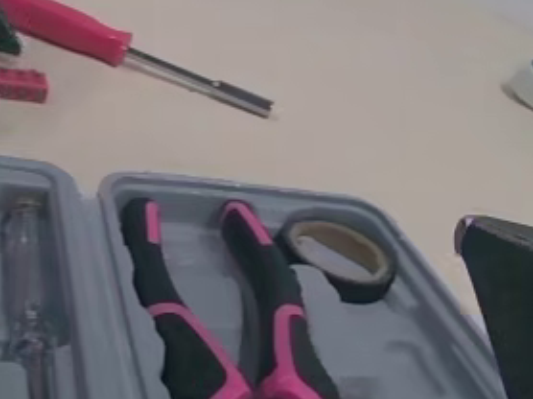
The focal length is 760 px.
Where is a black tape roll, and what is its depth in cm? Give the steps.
Position in the image: (326, 246)
Endpoints: (292, 223), (388, 287)
Size in pixels = √((388 - 292)² + (287 - 223)²) = 115 px
Actual size ≈ 4.4 cm
Distance = focal length × actual size / size in pixels = 760 × 4.4 / 115 = 29.1 cm
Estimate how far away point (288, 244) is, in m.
0.287
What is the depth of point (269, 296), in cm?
24.7
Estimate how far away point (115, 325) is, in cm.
21.6
